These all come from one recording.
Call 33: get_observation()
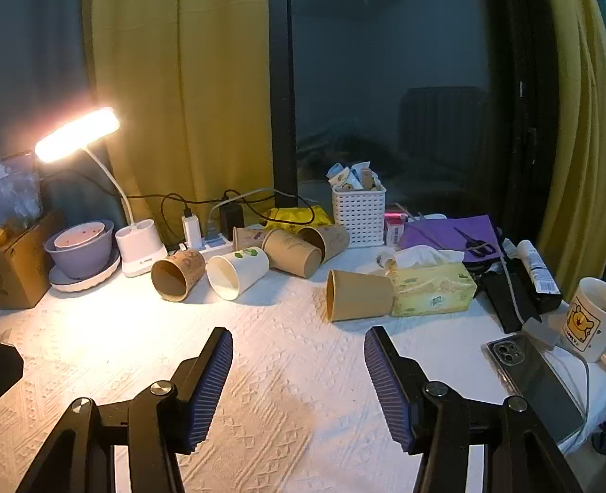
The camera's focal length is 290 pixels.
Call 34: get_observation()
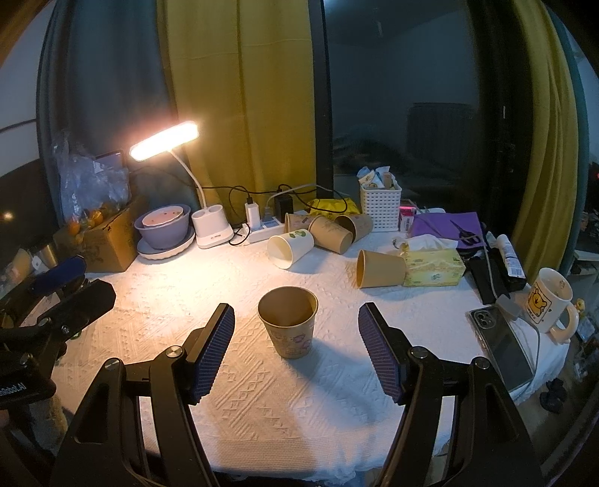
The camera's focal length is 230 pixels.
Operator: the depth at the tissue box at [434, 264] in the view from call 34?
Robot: 356 mm
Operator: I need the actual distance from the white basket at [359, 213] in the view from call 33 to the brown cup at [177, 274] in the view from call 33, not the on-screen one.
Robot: 342 mm
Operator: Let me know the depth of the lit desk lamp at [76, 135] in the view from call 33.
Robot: 313 mm
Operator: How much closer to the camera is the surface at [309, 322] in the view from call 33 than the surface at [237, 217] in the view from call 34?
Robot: 243 mm
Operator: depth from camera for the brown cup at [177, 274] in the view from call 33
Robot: 433 mm
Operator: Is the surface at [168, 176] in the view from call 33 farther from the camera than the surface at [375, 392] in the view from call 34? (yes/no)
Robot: yes
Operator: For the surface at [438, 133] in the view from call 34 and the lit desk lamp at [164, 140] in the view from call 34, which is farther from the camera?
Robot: the surface at [438, 133] in the view from call 34
